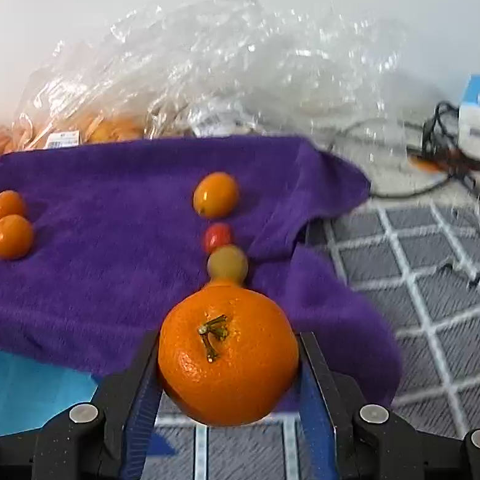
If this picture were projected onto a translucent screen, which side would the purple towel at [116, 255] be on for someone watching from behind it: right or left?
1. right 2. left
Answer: 1. right
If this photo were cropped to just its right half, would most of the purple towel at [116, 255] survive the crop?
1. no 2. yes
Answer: 1. no
